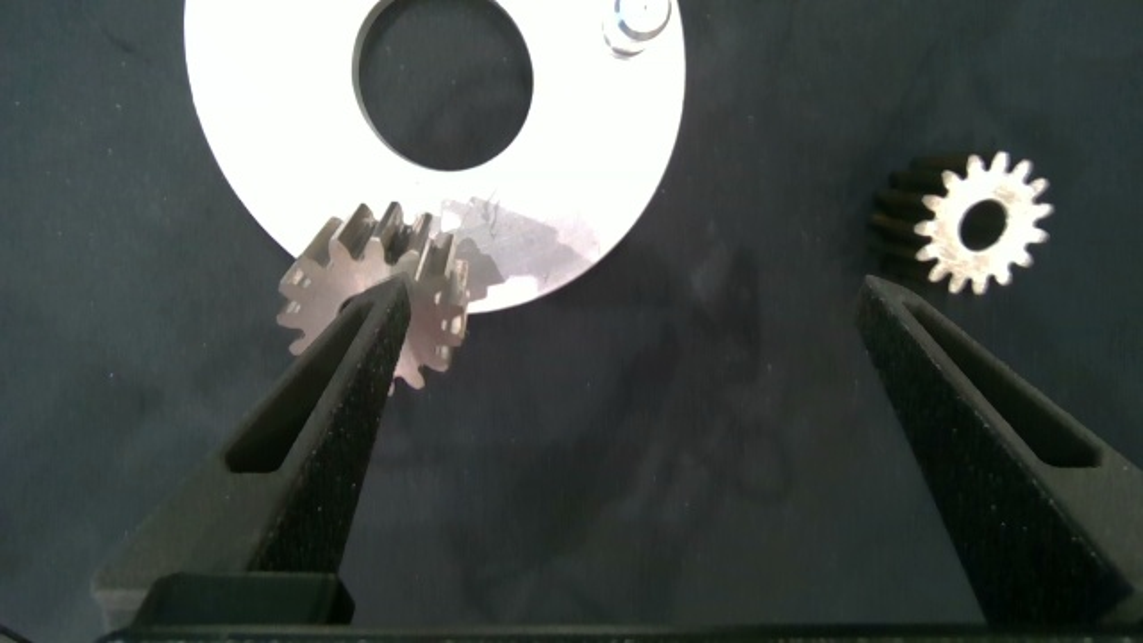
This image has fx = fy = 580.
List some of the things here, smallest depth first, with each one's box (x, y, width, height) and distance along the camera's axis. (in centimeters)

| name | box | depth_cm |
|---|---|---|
| metal gear | [277, 204, 191, 185] | 12.6 |
| white ring plate | [184, 0, 502, 313] | 16.0 |
| metal gear | [872, 152, 180, 143] | 17.5 |

